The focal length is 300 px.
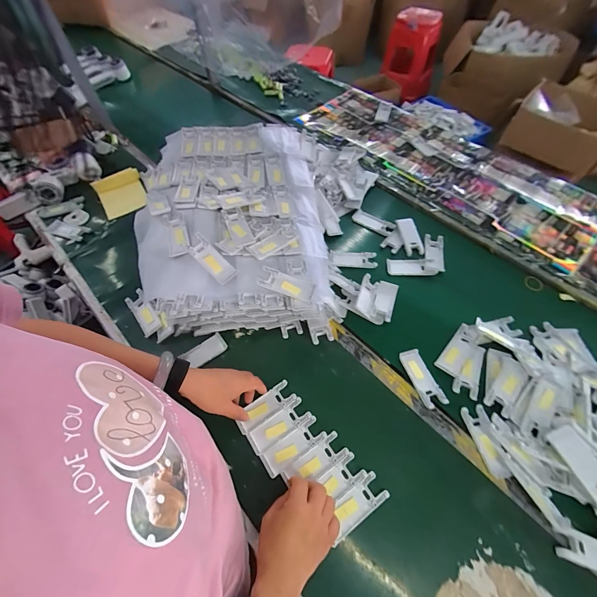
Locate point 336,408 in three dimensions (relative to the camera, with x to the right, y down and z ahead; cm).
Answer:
(6.6, 19.1, 51.7)

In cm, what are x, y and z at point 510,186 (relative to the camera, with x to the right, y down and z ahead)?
(57.4, -30.3, 80.6)

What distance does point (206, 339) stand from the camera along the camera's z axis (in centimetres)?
59.5

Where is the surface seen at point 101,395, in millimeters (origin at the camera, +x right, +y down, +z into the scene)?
(-141, 69, 213)

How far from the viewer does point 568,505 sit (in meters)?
0.44

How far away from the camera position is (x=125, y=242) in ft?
2.43

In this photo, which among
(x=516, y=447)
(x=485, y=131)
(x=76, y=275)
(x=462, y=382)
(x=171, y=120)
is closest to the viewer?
(x=516, y=447)

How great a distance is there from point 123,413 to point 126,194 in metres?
0.80

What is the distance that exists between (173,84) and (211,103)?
294 mm

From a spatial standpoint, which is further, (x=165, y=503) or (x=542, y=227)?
(x=542, y=227)

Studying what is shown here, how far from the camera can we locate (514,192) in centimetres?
79.6

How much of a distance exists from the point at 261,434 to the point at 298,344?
6.80 inches

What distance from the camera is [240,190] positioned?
67.3cm

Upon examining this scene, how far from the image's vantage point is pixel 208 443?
0.32 m

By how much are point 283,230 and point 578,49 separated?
2.56 m

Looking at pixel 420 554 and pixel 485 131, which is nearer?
pixel 420 554

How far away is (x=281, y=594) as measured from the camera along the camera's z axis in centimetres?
31.3

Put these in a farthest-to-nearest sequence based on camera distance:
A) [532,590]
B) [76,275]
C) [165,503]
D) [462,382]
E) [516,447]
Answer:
[76,275] > [462,382] > [516,447] > [532,590] > [165,503]

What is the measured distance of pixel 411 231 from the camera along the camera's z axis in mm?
734

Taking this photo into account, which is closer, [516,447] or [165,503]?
[165,503]

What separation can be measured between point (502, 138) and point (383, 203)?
1605 millimetres

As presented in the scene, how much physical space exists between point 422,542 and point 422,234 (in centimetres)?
60.7

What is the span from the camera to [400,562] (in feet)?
1.35
